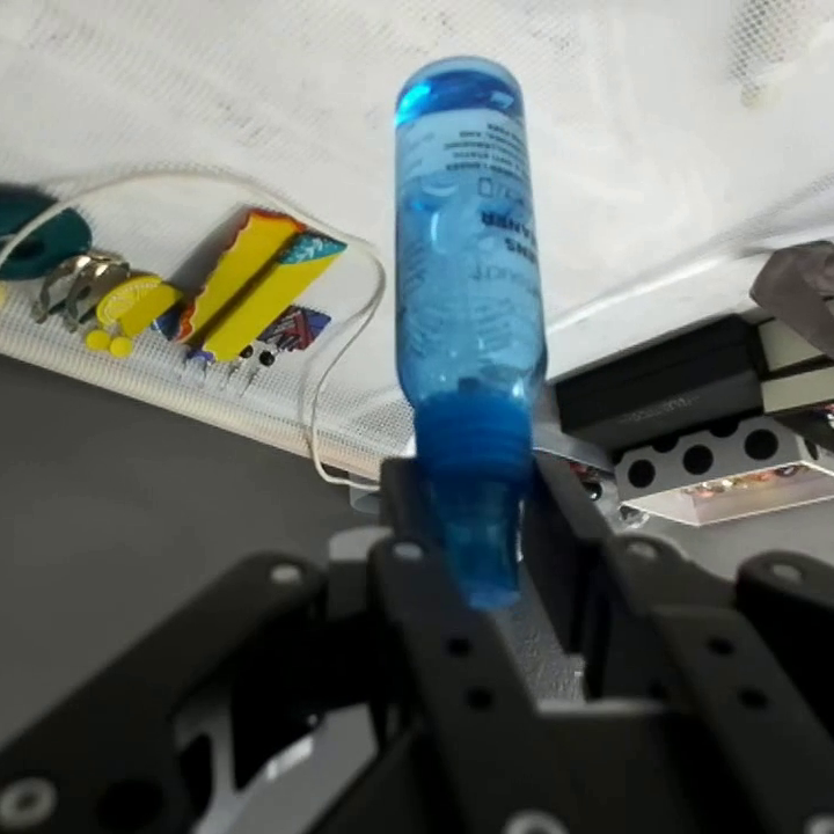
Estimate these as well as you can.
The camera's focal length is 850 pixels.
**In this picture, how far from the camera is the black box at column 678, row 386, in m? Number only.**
0.449

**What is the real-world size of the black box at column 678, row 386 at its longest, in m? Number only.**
0.109

